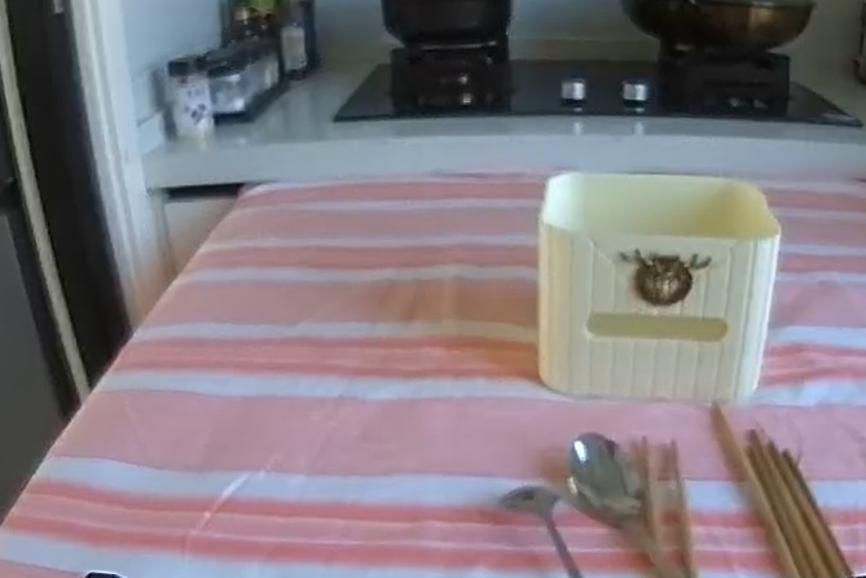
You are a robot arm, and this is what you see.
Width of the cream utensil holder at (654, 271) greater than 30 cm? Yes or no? no
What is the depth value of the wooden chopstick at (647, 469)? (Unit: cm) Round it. The depth is 49 cm.
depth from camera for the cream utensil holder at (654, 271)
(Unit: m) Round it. Depth: 0.51 m.
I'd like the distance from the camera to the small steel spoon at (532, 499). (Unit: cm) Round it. About 47 cm.
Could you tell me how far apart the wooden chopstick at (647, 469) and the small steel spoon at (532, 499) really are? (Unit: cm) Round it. Just about 8 cm.
